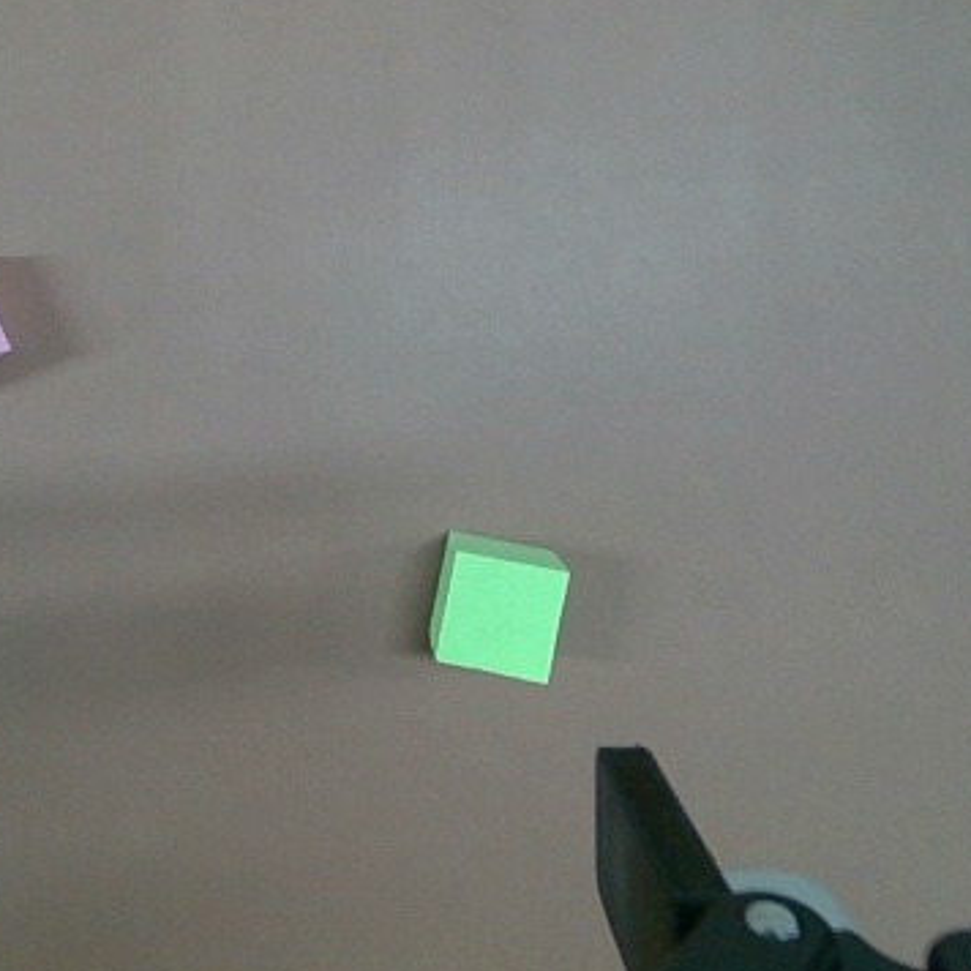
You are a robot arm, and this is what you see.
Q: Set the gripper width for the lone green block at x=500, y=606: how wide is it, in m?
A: about 0.066 m
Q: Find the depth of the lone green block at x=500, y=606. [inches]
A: about 21.4 in
